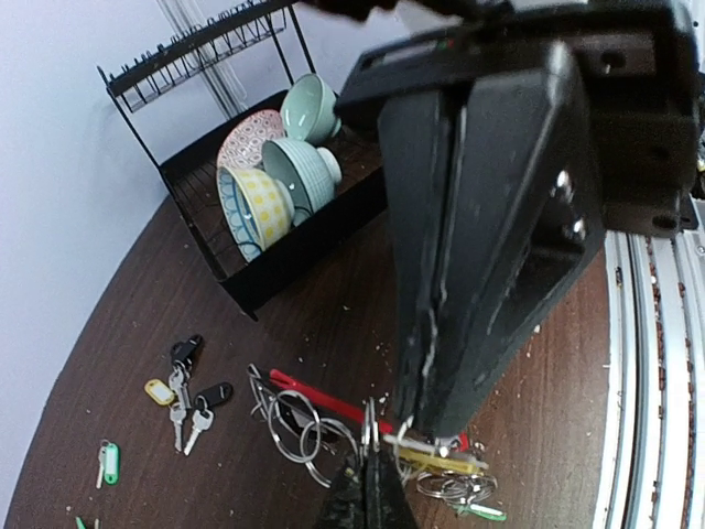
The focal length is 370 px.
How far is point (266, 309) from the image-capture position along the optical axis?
393mm

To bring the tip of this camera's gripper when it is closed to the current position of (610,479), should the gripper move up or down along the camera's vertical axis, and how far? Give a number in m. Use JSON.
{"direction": "down", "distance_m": 0.097}

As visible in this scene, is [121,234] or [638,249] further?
[121,234]

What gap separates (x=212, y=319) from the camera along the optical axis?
40.7 cm

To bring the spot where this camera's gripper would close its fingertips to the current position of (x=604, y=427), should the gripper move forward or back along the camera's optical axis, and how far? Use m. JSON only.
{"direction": "forward", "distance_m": 0.132}

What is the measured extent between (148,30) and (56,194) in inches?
14.08

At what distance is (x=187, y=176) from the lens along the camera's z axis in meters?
0.603

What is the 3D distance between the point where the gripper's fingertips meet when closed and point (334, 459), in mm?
209

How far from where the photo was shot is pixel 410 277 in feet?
0.261

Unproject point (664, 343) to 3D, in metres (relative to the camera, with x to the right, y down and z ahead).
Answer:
(0.257, 0.058, 0.241)

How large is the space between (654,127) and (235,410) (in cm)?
36.7

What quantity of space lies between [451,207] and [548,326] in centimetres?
26.3

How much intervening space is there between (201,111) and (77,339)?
50.9cm

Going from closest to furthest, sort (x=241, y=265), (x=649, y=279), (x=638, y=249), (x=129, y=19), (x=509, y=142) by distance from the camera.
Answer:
(x=509, y=142)
(x=649, y=279)
(x=638, y=249)
(x=241, y=265)
(x=129, y=19)

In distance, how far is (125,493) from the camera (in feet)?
0.986

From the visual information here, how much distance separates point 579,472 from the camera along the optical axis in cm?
21.4

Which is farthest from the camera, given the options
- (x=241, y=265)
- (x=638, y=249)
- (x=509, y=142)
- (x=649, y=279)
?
(x=241, y=265)

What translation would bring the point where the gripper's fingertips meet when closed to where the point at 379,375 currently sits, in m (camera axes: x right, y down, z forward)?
(0.013, 0.033, 0.217)

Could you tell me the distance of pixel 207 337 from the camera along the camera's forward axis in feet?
1.289

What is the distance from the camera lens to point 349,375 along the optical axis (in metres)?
0.319

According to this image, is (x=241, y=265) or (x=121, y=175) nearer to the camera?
(x=241, y=265)

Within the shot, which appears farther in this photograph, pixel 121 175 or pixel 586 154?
pixel 121 175

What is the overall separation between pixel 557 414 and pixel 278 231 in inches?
11.55

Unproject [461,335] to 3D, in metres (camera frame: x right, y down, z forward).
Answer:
(0.019, 0.012, 0.071)

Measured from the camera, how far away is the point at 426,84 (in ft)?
0.257

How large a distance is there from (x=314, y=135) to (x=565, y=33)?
0.442m

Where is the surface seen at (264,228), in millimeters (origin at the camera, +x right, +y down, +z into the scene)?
(-92, -44, 336)
